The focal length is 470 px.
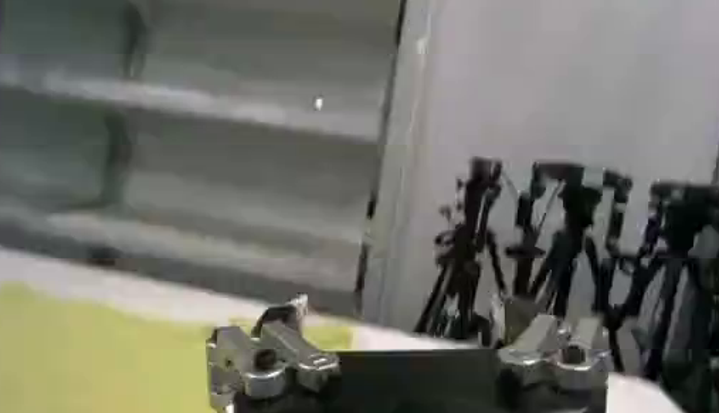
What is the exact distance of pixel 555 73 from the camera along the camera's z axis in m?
1.544

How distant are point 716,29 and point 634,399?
147.2cm

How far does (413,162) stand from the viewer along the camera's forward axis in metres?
1.619

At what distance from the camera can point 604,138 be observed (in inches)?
60.87

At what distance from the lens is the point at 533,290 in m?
1.233

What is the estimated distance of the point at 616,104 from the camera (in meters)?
1.527

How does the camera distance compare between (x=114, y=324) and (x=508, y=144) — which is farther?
(x=508, y=144)

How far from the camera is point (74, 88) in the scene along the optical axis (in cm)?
134.0

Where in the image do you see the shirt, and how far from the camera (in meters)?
(63, 368), 0.425 meters

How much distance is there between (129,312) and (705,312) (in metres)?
1.241

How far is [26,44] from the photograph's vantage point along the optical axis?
1222 mm

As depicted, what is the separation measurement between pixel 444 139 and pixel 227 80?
749 millimetres

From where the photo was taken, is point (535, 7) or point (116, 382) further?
point (535, 7)

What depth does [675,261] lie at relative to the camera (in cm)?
114.0

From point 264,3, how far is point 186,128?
0.476m

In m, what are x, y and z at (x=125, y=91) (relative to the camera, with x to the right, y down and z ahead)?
(-0.723, -0.356, 1.507)

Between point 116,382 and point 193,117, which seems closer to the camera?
point 116,382

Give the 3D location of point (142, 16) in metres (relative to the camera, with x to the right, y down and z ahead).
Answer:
(-0.707, -0.621, 1.586)
